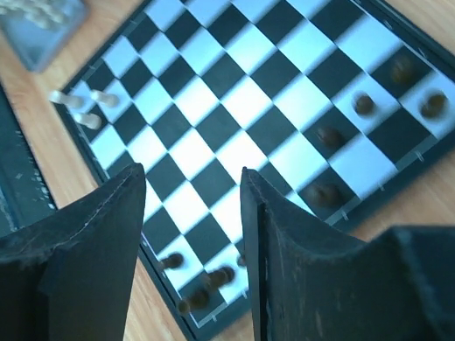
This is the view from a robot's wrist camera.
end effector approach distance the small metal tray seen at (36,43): 332 mm
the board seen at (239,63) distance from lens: 352 mm
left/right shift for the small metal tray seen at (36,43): 226 mm left
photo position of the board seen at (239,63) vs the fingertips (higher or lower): higher
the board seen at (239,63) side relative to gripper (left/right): right
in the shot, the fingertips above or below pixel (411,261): above
